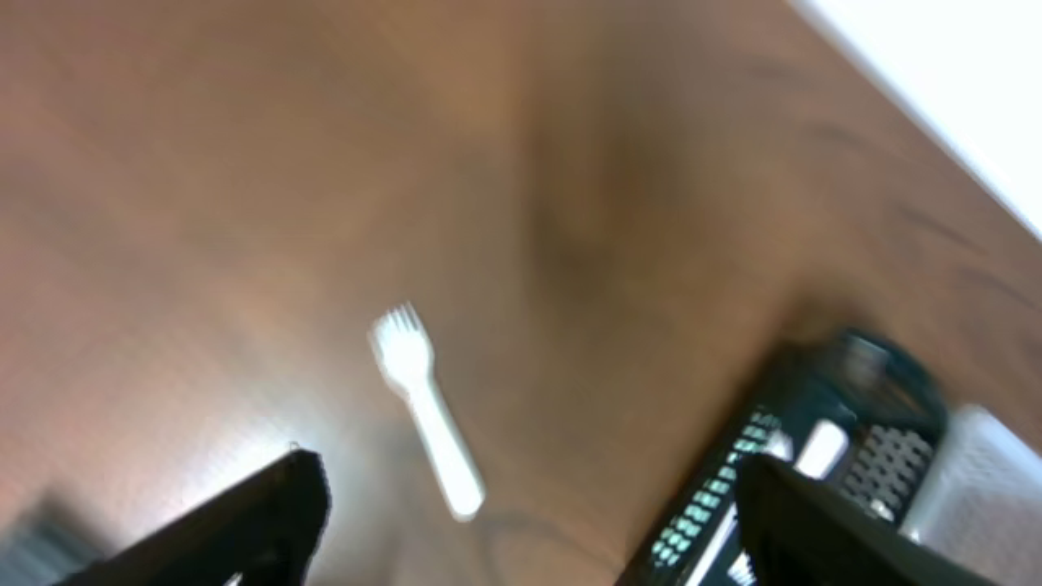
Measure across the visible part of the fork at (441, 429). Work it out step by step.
Actual span ≈ 16.1 cm
Endpoints: (385, 314), (479, 506)
Span in the image = √((479 - 385)² + (506 - 314)²) = 214 px
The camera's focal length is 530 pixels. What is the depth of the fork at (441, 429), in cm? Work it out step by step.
Depth = focal length · actual span / span in the image = 530 · 16.1 / 214 = 39.9 cm
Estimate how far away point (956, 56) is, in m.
0.470
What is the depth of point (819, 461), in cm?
44.5
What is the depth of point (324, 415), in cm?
38.3
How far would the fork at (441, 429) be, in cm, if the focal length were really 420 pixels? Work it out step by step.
Depth = focal length · actual span / span in the image = 420 · 16.1 / 214 = 31.6 cm
